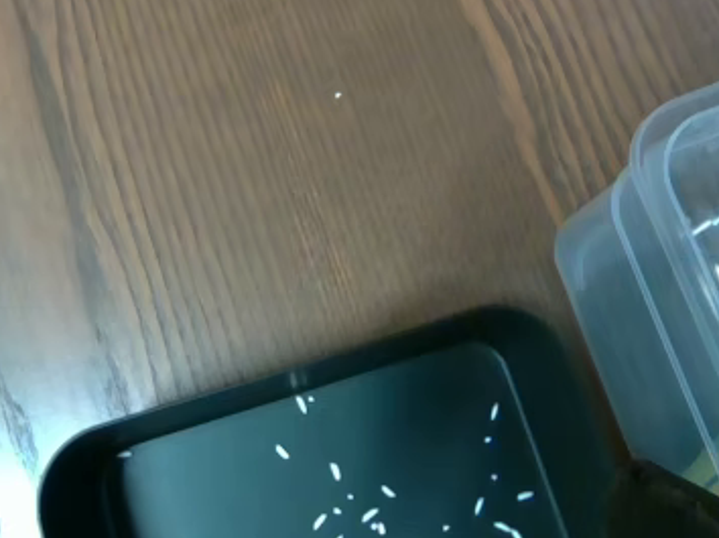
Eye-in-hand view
Query: Need depth of the black tray at column 189, row 490 from the camera.
A. 25.7 cm
B. 44.6 cm
Result: A.
Query: What lateral offset do the fingertips have to make up to be aligned with the black tray at column 189, row 490?
A. 4.1 cm right
B. 4.1 cm left
Result: B.
